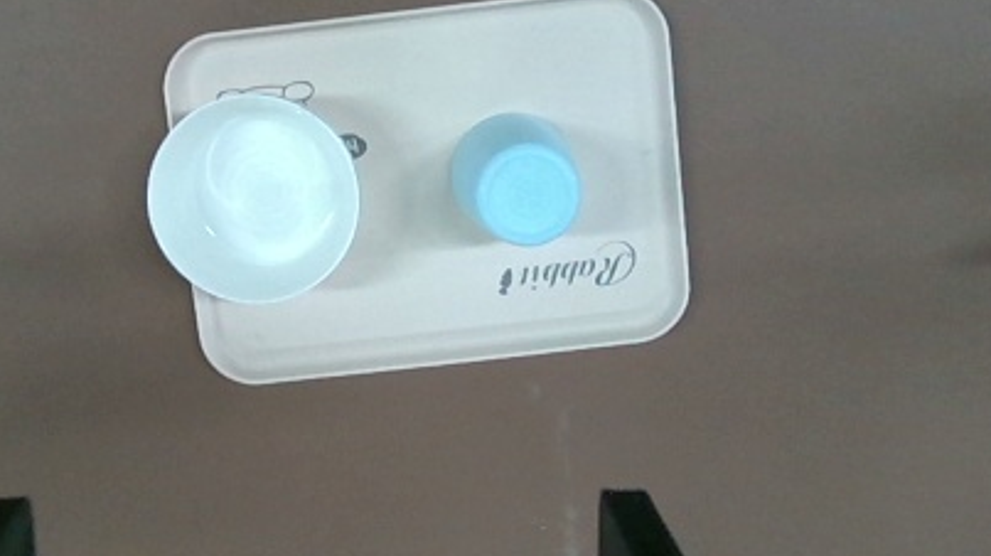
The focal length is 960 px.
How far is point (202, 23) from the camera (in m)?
0.58
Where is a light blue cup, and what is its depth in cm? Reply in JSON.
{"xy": [512, 170], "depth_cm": 50.3}
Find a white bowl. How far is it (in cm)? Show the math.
Position in the image: (252, 175)
Edge pixels: (148, 198), (357, 198)
Apparent span = 357 - 148 = 209 px
True span: about 11.8 cm
Depth = focal length * true span / apparent span = 960 * 11.8 / 209 = 54.2 cm
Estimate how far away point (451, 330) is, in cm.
59.7
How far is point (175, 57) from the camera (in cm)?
57.8
